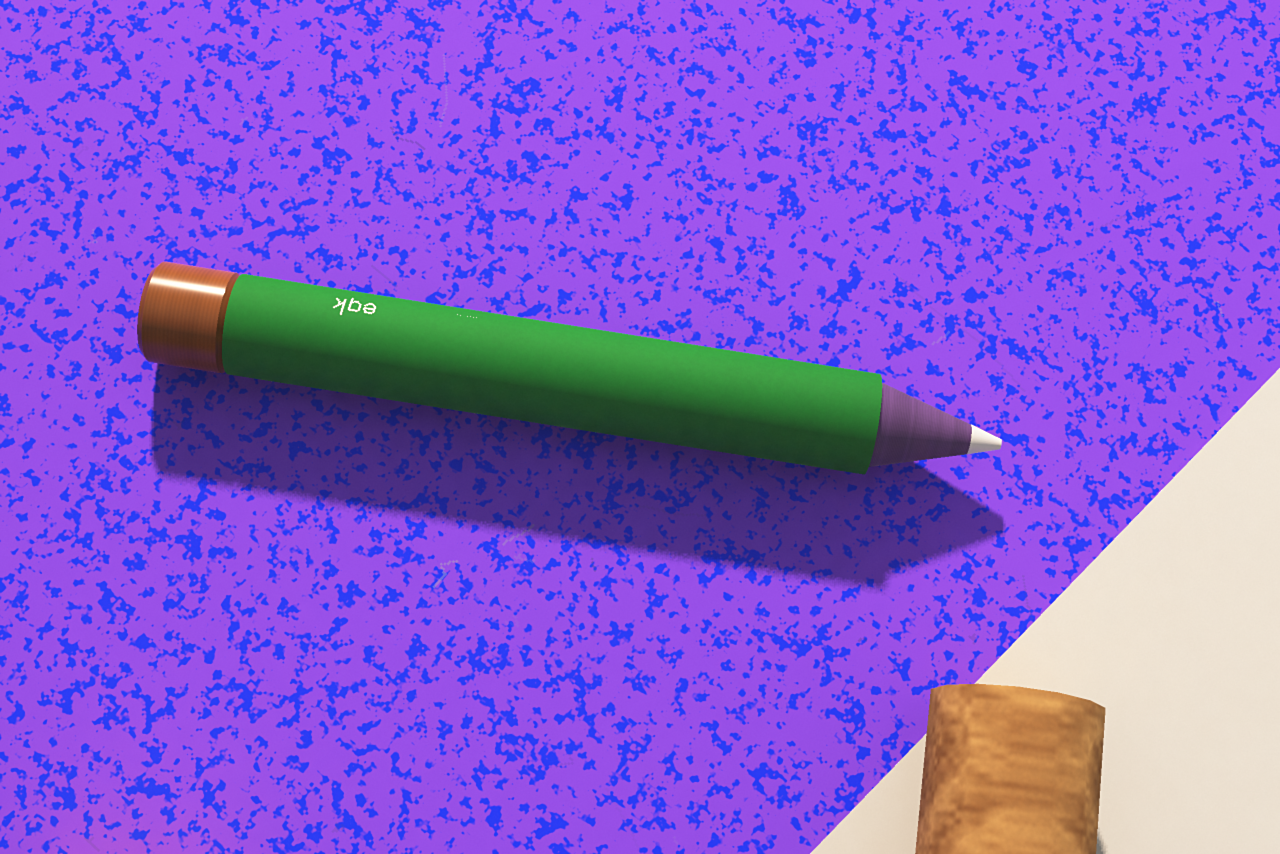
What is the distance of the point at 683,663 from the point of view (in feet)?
0.885

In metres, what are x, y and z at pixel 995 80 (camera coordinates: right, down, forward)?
(0.060, -0.058, 0.300)

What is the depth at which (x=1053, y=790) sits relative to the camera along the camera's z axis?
0.791 ft

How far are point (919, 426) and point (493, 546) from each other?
0.220 feet

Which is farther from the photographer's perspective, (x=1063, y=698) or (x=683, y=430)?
(x=683, y=430)

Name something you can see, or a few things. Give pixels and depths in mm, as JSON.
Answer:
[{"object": "marker", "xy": [540, 371], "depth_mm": 266}]

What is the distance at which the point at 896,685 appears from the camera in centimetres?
27.0

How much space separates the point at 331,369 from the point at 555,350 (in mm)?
34

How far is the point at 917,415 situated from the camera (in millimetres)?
269

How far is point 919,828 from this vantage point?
0.250m

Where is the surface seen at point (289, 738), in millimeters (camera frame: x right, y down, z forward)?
(-52, 46, 264)

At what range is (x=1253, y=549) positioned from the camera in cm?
27.8

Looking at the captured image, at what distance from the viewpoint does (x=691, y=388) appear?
10.46 inches

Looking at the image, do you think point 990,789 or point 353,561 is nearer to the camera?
point 990,789

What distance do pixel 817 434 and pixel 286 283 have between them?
0.083 m

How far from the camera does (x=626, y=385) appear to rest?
0.266m

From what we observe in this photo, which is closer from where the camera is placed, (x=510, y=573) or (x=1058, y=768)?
(x=1058, y=768)
